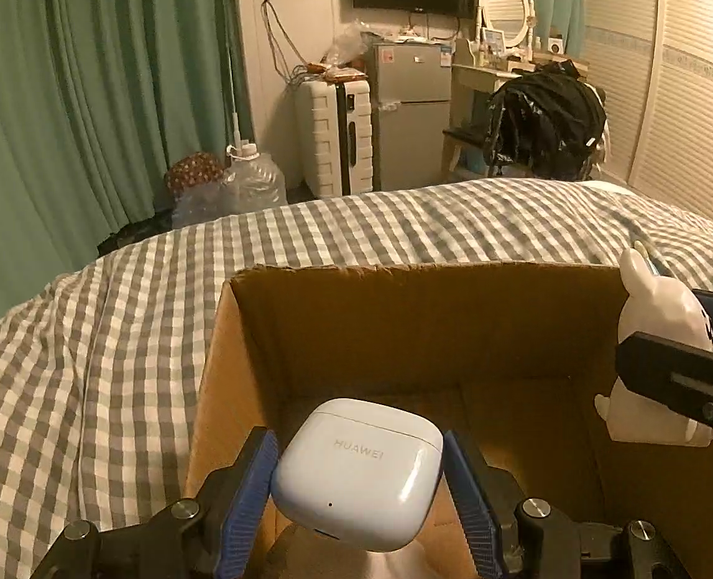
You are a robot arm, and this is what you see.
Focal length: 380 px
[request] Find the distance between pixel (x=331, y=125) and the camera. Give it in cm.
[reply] approx. 158.8 centimetres
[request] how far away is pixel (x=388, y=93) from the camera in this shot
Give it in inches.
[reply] approx. 63.5 inches
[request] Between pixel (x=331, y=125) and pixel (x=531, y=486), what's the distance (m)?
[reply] approx. 1.648 metres
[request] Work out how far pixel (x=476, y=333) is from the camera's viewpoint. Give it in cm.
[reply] approx. 19.5 centimetres
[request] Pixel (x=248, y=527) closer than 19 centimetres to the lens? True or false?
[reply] true
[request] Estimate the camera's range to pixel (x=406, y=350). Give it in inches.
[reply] approx. 7.9 inches
